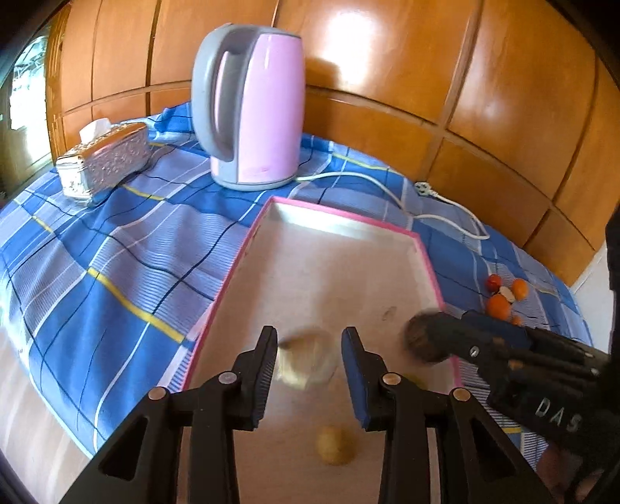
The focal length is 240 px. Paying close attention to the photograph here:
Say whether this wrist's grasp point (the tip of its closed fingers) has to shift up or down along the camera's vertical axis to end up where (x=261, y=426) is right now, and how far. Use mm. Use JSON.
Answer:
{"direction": "down", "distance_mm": 64}

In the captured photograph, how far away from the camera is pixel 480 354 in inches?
3.30

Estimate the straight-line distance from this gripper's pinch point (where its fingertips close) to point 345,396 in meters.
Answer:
0.064

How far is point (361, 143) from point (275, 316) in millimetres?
416

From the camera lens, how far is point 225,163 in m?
0.287

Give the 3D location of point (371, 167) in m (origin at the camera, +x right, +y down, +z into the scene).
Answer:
(0.132, -0.213, 0.449)

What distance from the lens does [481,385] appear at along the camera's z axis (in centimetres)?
17.0

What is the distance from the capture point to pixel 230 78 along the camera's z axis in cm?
20.3

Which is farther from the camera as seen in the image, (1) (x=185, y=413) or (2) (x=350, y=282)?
(2) (x=350, y=282)

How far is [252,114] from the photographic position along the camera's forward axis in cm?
24.3

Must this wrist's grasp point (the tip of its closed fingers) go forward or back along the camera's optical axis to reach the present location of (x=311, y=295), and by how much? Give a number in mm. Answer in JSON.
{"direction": "forward", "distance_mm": 79}

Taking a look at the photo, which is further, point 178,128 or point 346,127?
point 178,128

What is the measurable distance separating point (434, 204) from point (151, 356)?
49.2 cm

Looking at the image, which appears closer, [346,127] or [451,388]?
[451,388]

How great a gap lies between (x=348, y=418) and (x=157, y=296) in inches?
7.00

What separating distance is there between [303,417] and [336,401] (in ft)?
0.086

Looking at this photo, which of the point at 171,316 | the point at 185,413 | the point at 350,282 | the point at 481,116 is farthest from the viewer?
the point at 481,116

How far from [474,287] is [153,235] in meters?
0.426

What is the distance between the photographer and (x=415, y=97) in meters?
0.341

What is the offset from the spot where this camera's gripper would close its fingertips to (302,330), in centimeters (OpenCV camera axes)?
(-0.4, 1.3, 5.3)

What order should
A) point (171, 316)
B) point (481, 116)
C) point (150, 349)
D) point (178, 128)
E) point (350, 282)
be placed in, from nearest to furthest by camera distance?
1. point (150, 349)
2. point (171, 316)
3. point (350, 282)
4. point (481, 116)
5. point (178, 128)

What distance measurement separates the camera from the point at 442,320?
0.119 meters

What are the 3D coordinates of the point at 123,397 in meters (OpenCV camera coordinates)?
(-0.128, 0.089, 0.110)

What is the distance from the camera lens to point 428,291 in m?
0.218

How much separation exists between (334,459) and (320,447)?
12 millimetres

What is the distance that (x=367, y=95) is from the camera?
36.7 centimetres

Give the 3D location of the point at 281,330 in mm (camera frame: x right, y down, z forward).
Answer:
(-20, 47, 179)
